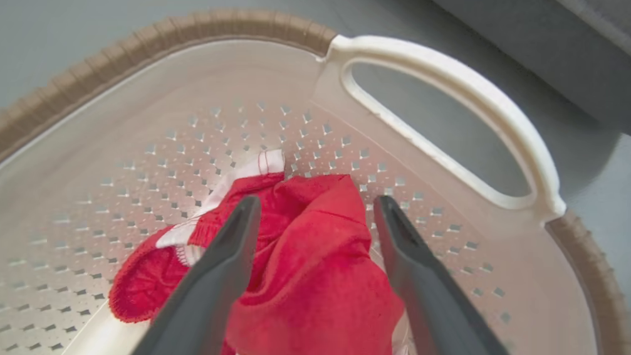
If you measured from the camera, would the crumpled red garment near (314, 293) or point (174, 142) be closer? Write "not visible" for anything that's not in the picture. the crumpled red garment near (314, 293)
